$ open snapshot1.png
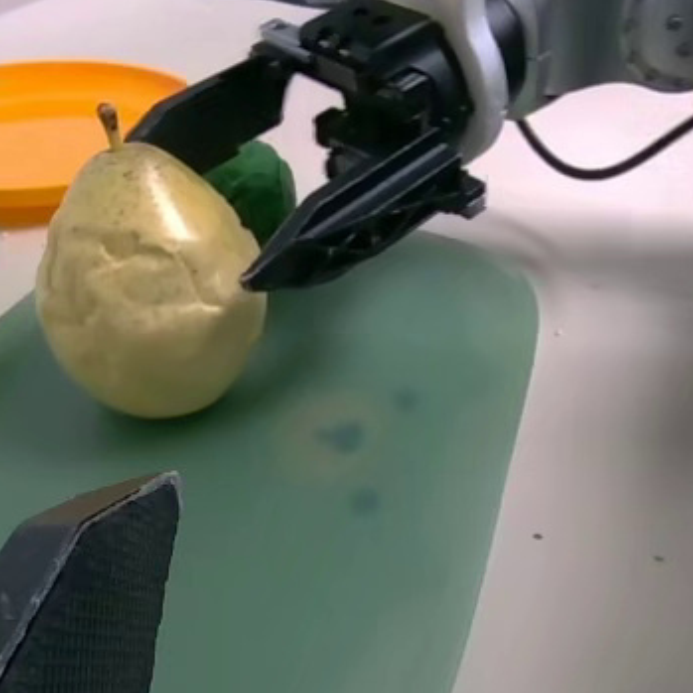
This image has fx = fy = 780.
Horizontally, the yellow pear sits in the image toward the left.
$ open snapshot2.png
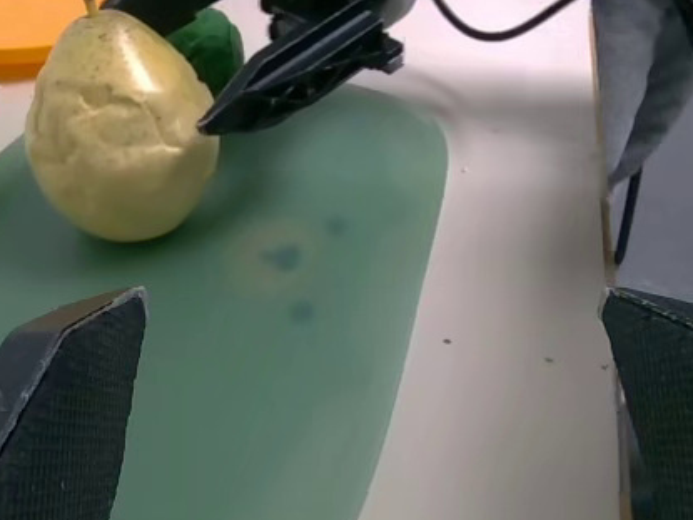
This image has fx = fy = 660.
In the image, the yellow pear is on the left.
